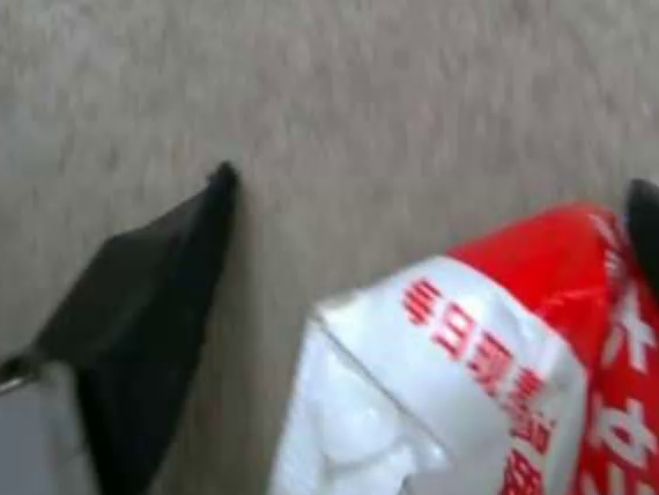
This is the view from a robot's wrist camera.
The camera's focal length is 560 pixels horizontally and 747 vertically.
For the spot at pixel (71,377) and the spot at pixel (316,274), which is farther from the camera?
spot at pixel (316,274)
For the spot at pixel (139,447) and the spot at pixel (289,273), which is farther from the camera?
spot at pixel (289,273)
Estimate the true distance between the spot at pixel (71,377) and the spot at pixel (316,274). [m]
0.067
